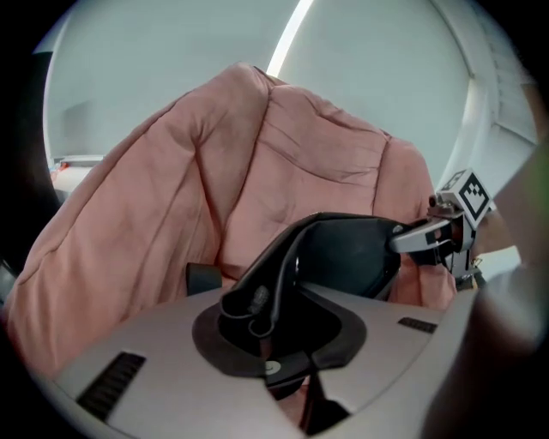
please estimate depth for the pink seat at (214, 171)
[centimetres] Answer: 20 centimetres
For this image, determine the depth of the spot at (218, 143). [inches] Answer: 8 inches
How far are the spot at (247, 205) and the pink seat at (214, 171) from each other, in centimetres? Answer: 10 centimetres
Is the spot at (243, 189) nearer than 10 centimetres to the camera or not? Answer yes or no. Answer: No
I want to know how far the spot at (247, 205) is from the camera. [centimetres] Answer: 27 centimetres
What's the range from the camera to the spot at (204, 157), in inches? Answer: 7 inches
